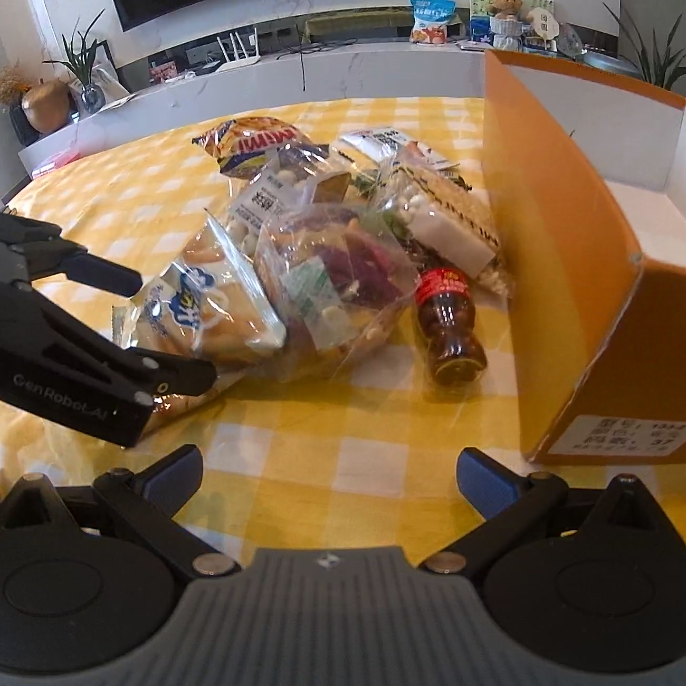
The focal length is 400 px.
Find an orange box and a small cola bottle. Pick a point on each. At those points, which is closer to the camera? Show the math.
Orange box: pixel (574, 295), depth ≈ 10.8 cm
Small cola bottle: pixel (448, 322), depth ≈ 17.7 cm
Depths: 10.8 < 17.7
Closer to the camera: orange box
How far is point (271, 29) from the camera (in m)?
1.335
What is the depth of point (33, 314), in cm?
11.1
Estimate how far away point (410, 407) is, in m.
0.181
